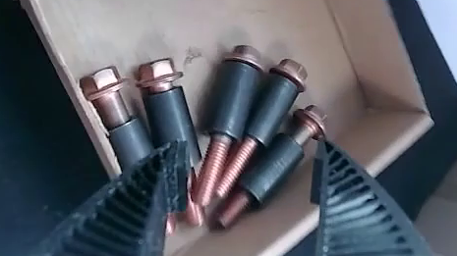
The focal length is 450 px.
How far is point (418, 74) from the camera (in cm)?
29.5
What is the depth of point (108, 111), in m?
0.179
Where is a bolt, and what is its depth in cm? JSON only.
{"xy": [101, 86], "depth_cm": 17.9}
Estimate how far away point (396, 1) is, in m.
0.287
